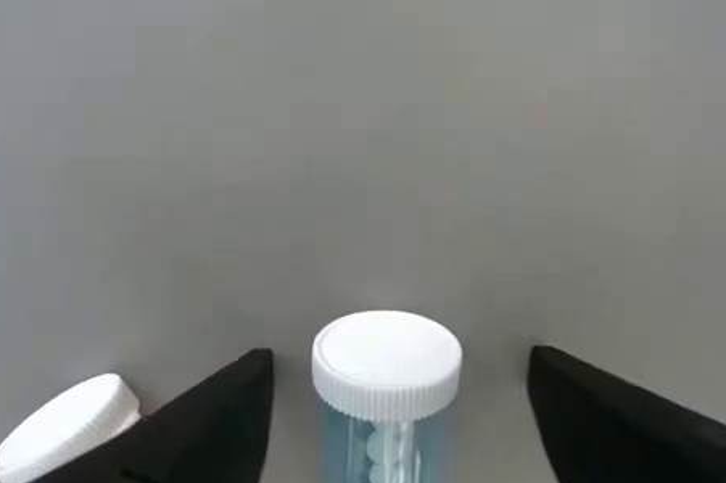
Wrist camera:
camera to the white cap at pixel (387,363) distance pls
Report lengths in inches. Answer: 3.4
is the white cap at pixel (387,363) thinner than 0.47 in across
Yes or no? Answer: No.
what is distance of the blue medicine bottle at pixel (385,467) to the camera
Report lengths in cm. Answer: 10.1
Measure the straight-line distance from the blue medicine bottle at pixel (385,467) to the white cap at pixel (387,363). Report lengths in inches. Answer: 1.0
